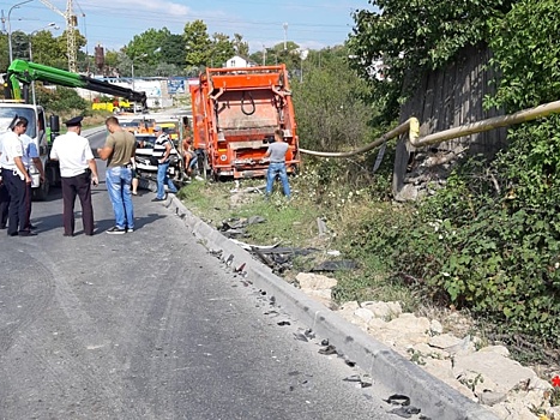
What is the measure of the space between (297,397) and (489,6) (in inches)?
230

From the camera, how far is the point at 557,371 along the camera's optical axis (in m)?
4.97

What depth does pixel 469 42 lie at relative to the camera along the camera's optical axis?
9.10 m

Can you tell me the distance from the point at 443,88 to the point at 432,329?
15.5 ft

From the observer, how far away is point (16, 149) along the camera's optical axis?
36.5 feet

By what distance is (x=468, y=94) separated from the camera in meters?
9.15

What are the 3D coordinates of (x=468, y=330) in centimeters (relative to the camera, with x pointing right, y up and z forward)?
(146, -93, 587)

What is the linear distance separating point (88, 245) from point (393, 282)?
5.10 meters

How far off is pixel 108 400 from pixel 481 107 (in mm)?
5714

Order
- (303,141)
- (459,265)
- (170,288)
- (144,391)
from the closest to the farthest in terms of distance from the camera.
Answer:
(144,391) < (459,265) < (170,288) < (303,141)

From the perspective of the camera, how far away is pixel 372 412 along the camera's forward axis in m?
4.65

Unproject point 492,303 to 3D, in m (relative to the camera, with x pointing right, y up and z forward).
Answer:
(1.64, -0.72, 5.86)

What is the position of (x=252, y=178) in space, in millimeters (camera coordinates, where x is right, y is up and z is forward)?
(-667, 766, 18145)

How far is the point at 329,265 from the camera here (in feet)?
26.9

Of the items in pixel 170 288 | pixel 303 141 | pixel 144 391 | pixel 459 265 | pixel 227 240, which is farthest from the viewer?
pixel 303 141

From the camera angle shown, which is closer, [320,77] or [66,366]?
[66,366]

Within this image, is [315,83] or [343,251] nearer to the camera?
[343,251]

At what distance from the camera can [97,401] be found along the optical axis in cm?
483

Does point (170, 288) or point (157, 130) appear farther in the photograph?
point (157, 130)

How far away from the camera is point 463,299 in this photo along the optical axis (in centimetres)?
634

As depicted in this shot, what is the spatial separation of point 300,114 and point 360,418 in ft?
52.2

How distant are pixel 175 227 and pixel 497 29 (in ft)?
21.5

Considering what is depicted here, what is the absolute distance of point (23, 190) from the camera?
36.6 ft
